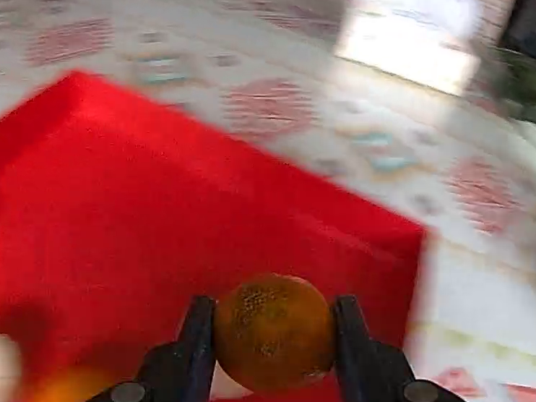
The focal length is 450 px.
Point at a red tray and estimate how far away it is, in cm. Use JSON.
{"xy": [114, 209], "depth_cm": 22.1}
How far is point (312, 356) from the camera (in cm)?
10.0
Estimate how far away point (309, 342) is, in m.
0.101
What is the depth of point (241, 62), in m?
0.373
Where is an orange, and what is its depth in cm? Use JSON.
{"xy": [274, 323], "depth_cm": 10.1}
